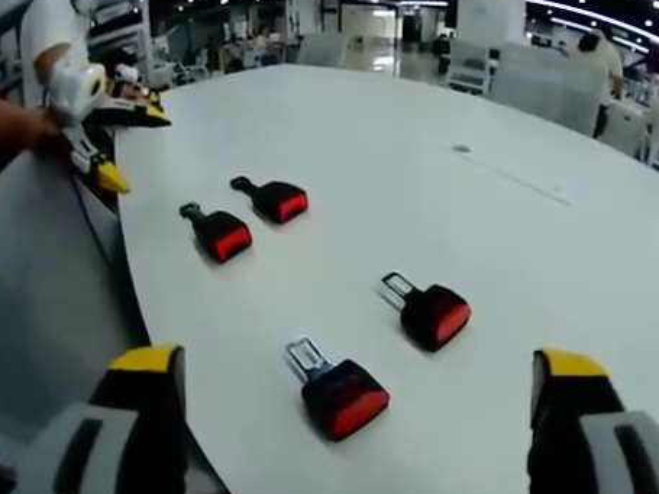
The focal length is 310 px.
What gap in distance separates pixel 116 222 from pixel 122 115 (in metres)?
0.179

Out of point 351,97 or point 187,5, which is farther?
point 187,5

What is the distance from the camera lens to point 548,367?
81mm

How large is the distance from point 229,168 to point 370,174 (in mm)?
251

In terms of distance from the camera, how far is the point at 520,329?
9.64 inches

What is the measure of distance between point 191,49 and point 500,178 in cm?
659.1

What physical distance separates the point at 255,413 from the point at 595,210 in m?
0.585

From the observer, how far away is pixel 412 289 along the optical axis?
0.933 ft

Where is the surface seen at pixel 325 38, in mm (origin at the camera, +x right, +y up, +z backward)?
(-42, 1314, -1617)

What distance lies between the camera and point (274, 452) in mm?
181

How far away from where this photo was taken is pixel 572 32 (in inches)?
133.62

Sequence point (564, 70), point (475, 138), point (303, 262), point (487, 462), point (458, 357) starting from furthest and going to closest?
point (564, 70) > point (475, 138) > point (303, 262) > point (458, 357) > point (487, 462)

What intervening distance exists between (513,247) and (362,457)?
11.67 inches

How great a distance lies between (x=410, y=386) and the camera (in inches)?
8.62

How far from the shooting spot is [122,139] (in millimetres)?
748

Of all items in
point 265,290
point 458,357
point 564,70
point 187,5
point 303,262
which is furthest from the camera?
point 187,5

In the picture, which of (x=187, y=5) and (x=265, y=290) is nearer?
(x=265, y=290)

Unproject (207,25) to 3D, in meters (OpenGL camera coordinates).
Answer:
(-2.637, 4.529, -4.787)

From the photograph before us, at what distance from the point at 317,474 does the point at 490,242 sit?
12.42 inches

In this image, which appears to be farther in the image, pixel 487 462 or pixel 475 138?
pixel 475 138

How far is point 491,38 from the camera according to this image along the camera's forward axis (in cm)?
367.2

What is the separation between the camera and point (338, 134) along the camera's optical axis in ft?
2.075

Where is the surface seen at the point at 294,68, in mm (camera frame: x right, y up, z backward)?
(-211, 1013, -1535)
